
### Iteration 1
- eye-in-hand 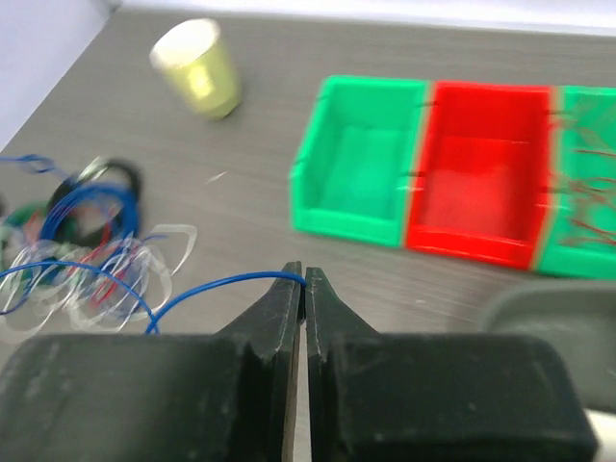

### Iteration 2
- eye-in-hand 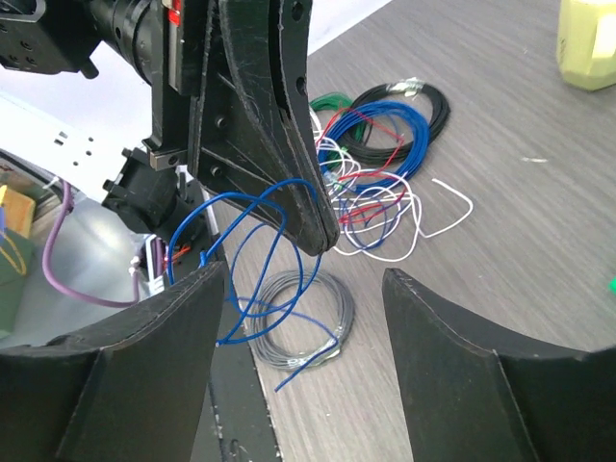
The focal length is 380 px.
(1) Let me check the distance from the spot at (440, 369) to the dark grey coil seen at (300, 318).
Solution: roughly 343 mm
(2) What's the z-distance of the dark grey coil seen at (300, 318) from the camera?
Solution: roughly 420 mm
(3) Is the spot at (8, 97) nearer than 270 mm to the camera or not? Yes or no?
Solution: no
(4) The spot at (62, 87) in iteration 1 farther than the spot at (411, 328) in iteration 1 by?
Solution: roughly 305 mm
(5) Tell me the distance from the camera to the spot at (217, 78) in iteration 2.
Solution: roughly 171 mm
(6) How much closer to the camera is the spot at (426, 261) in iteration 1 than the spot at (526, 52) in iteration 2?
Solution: 75 mm
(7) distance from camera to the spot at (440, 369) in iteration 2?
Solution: roughly 86 mm
